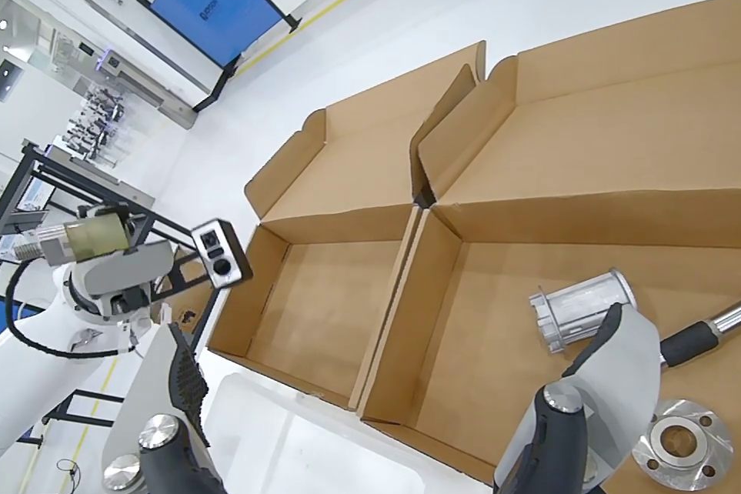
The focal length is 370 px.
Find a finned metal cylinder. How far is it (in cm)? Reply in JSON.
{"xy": [581, 309], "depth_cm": 25.7}
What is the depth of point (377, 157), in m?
0.50
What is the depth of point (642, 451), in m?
0.23
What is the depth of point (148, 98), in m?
3.66
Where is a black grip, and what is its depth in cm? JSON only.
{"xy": [690, 344], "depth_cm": 23.2}
